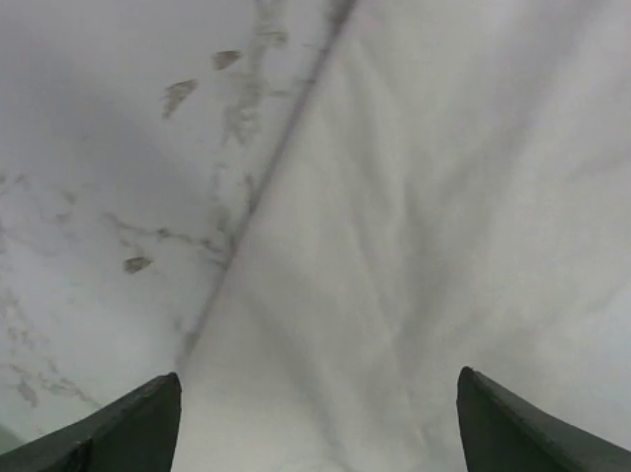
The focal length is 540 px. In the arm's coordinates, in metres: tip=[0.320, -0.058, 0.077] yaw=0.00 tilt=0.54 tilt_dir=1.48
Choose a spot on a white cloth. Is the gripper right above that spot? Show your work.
White cloth: at (506, 150)
Where the gripper would land: (310, 305)
Gap right in the picture ≈ 0.073 m
Gap up in the picture ≈ 0.059 m
Picture right, in the arm's axes = (cos(yaw), sin(yaw)) = (cos(0.00), sin(0.00)) = (1.000, 0.000)
Picture up, in the arm's axes = (-sin(yaw), cos(yaw)) = (0.000, 1.000)
Move = gap right · picture right + gap up · picture up = 0.073 · (1.000, 0.000) + 0.059 · (0.000, 1.000) = (0.073, 0.059) m
Target = tip + move = (0.320, -0.058) + (0.073, 0.059) = (0.393, 0.001) m
Distance to move = √(0.073² + 0.059²) = 0.094 m
Lined up (within 0.02 m)? 0.094 ≥ 0.02, so no
